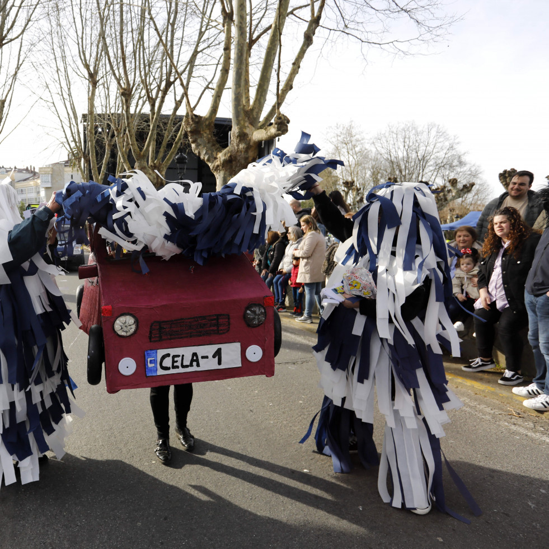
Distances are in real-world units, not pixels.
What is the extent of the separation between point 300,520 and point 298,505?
0.43 feet

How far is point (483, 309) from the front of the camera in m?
4.75

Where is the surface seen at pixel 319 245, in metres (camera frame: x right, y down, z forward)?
(0.72, -0.46, 7.25)

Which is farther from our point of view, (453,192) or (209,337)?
(453,192)

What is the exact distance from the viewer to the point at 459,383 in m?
4.54

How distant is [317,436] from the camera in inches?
119

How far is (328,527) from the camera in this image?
90.0 inches

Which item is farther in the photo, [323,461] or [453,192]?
[453,192]

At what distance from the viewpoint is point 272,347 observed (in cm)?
232

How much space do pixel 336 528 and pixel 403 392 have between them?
29.9 inches

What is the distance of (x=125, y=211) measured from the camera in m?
2.08

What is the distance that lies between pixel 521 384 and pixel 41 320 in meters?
4.23

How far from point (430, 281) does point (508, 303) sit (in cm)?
241

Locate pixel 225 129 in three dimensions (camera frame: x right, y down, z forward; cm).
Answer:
(-115, -337, 1058)

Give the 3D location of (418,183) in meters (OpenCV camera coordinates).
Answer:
(0.82, -0.52, 2.59)

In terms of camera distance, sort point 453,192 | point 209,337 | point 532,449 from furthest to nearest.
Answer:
point 453,192
point 532,449
point 209,337

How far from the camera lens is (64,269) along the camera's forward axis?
2863mm

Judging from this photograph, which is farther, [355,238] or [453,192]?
[453,192]

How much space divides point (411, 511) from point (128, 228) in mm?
2064

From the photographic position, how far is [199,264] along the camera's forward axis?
2256 millimetres

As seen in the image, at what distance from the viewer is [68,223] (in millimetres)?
2311

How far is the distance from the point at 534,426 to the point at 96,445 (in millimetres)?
3262

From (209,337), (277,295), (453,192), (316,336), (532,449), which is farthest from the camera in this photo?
(453,192)
